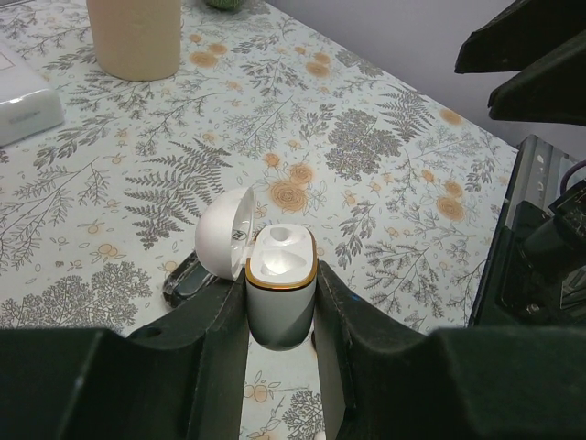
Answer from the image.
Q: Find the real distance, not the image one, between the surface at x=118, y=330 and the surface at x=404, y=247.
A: 30.3 cm
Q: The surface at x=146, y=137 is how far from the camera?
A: 41.0 cm
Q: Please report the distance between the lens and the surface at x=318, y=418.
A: 28.5 cm
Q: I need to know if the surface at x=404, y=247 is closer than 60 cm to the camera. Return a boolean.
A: true
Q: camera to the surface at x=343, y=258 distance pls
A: 38.1 cm
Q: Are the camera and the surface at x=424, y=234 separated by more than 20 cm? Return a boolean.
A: true
